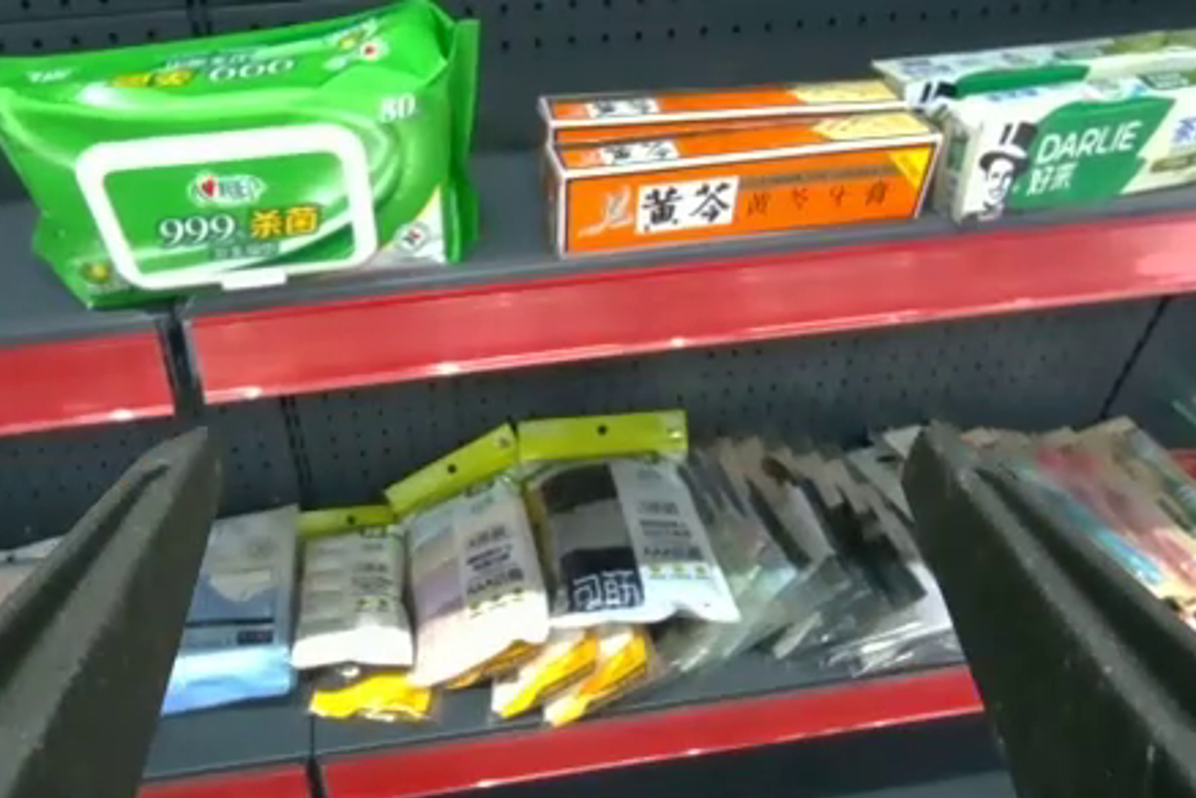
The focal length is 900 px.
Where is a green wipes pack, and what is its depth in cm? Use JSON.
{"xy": [247, 159], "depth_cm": 36.4}
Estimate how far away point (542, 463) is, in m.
0.799
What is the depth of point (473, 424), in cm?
84.9
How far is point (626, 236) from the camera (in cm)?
43.1
